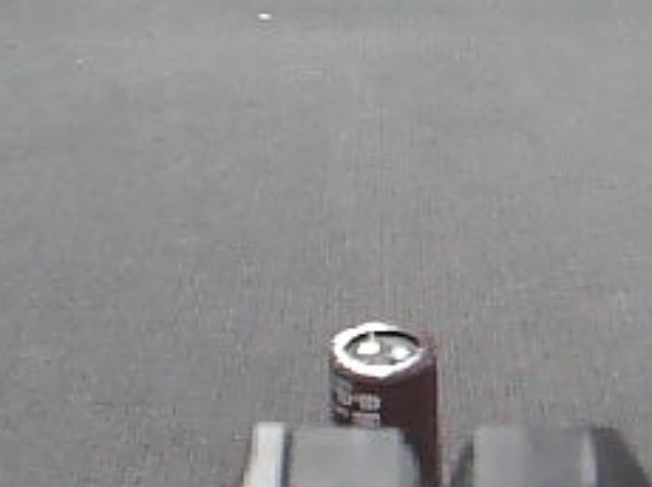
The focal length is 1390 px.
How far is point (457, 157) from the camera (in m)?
0.613
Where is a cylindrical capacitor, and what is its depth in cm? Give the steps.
Position in the image: (386, 380)
Edge pixels: (330, 406), (437, 406)
Size in the image = 437 - 330 = 107 px
Physical size ≈ 3.0 cm
Depth = focal length · physical size / size in the image = 1390 · 3.0 / 107 = 39.0 cm
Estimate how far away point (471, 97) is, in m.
0.685
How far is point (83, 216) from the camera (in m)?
0.554
